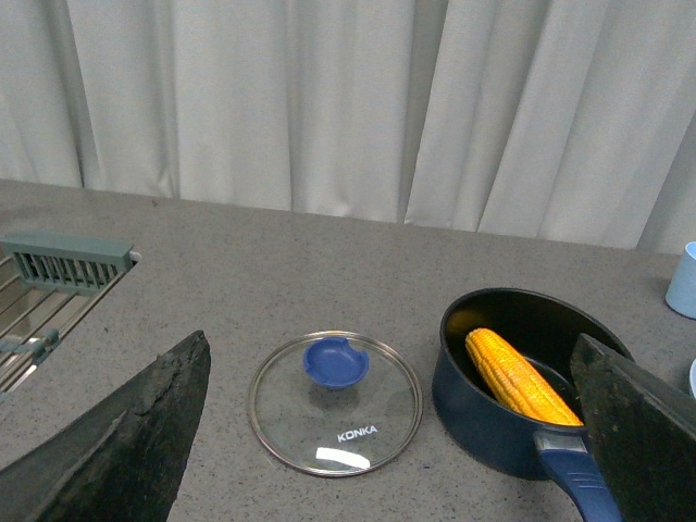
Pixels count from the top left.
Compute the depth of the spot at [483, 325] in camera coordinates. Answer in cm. 46.3
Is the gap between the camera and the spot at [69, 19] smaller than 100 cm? Yep.
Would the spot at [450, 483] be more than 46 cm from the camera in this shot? Nope.
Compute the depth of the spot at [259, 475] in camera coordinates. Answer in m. 0.358
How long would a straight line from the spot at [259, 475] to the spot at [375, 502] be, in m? 0.098
